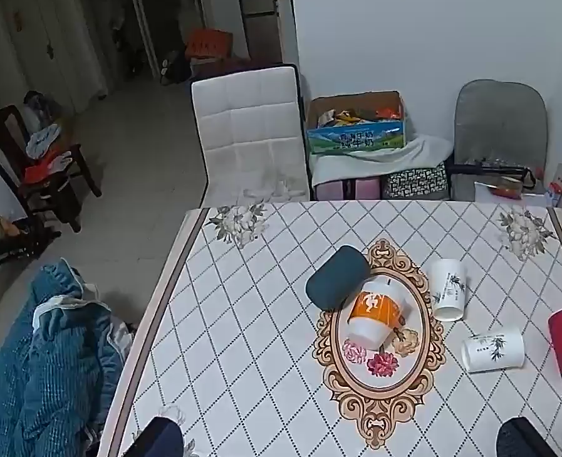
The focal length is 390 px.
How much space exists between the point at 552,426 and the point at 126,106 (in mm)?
4421

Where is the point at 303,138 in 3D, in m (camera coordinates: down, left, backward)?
(-0.338, -0.076, -1.403)

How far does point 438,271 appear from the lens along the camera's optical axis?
1.930ft

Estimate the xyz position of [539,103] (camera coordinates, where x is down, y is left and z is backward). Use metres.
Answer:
(-0.537, -0.943, -1.173)

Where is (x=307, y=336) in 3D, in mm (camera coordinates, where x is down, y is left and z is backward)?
(176, -43, -604)

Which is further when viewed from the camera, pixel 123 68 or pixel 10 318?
pixel 123 68

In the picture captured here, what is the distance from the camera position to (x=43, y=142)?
2.050m

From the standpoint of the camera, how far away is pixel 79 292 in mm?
1161

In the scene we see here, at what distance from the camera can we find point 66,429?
2.689ft

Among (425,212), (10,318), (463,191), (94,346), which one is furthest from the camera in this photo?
(10,318)

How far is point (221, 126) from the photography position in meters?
1.411

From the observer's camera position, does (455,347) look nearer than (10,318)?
Yes

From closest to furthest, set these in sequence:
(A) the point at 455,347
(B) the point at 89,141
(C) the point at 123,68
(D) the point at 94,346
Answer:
1. (A) the point at 455,347
2. (D) the point at 94,346
3. (B) the point at 89,141
4. (C) the point at 123,68

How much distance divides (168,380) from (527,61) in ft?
4.912

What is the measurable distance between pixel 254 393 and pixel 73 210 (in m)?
2.264

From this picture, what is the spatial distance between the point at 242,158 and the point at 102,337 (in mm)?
817

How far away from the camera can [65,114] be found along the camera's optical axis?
4.039 meters

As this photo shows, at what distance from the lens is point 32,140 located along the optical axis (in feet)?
6.691

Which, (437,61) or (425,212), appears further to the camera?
(437,61)

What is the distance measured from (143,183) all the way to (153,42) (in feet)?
8.289

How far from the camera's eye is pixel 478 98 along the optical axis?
1.242 m

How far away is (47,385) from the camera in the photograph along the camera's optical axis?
0.854m

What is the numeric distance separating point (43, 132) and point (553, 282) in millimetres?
2646
